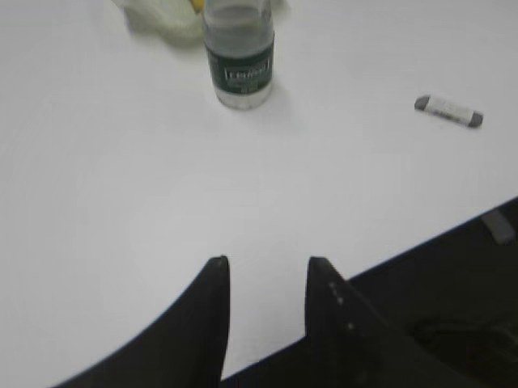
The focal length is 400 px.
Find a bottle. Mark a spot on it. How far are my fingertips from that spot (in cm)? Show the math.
Where the fingertips would meet: pixel (266, 283), depth ≈ 12.0 cm
Bottle: pixel (238, 26), depth ≈ 31.8 cm
Ahead = object depth - fingertip depth = 31.8 - 12.0 = 19.8 cm
Right of the fingertips ≈ -1.9 cm
Down from the fingertips ≈ -15.4 cm
Distance = √(ahead² + right² + down²) = √(19.8² + (-1.9)² + (-15.4)²) = 25.2 cm
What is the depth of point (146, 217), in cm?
35.4
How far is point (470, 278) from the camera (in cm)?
105.6
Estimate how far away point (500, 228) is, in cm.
106.3
